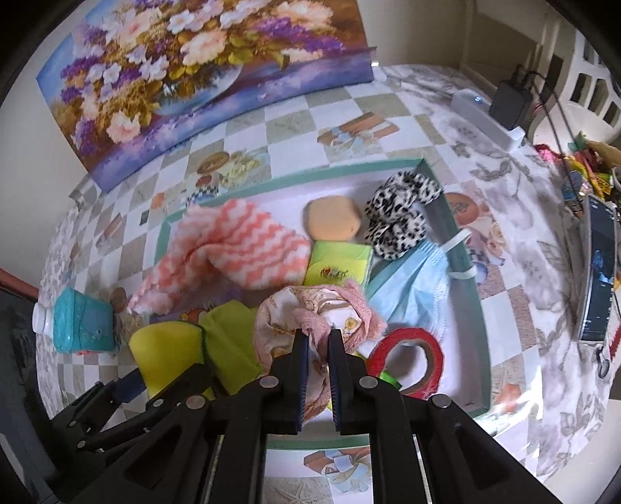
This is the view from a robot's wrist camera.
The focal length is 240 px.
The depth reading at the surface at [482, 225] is 19.3 centimetres.
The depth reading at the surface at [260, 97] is 30.0 centimetres.
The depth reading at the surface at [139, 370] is 14.4 centimetres.
